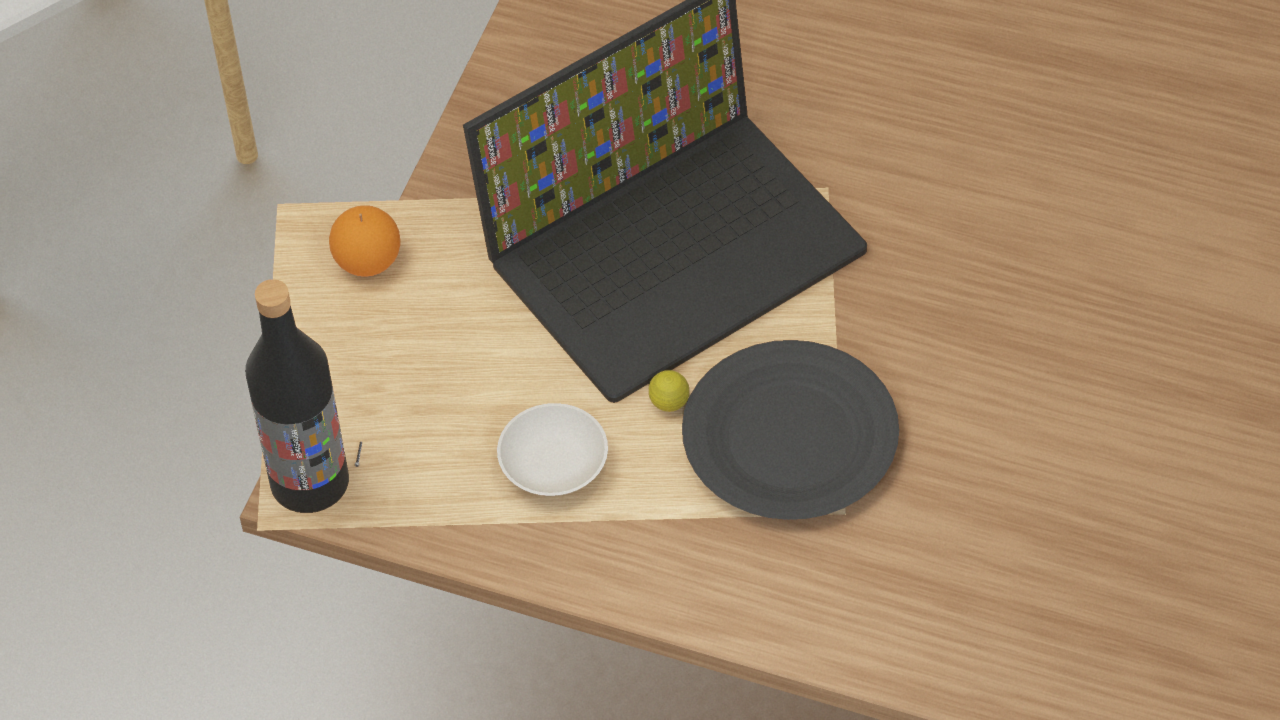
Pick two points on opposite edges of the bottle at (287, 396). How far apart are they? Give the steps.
True span ≈ 7.4 cm
Endpoints: (252, 403), (332, 388)
Span in pixels = sqrt((332 - 252)^2 + (403 - 388)^2) = 81 px
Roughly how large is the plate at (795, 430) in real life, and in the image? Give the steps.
True span ≈ 20.6 cm
Endpoints: (682, 430), (898, 430)
Span in pixels = 898 - 682 = 216 px
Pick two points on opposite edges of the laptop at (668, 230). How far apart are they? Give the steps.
True span ≈ 30.6 cm
Endpoints: (574, 62), (727, 336)
Span in pixels = sqrt((727 - 574)^2 + (336 - 62)^2) = 314 px
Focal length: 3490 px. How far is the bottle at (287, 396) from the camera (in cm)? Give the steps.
Distance from the camera = focal length * true span / span in pixels = 3490 * 7.4 / 81 = 318.8 cm
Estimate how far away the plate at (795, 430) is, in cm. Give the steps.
Distance from the camera = focal length * true span / span in pixels = 3490 * 20.6 / 216 = 332.8 cm
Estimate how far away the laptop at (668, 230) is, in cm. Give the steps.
Distance from the camera = focal length * true span / span in pixels = 3490 * 30.6 / 314 = 340.1 cm
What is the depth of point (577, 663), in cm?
403.0
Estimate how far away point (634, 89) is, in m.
3.425
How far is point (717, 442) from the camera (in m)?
3.330
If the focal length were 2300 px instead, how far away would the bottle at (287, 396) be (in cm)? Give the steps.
Distance from the camera = focal length * true span / span in pixels = 2300 * 7.4 / 81 = 210.1 cm
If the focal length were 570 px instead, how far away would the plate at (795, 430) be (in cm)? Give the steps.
Distance from the camera = focal length * true span / span in pixels = 570 * 20.6 / 216 = 54.4 cm
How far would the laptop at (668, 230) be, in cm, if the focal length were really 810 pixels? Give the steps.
Distance from the camera = focal length * true span / span in pixels = 810 * 30.6 / 314 = 78.9 cm
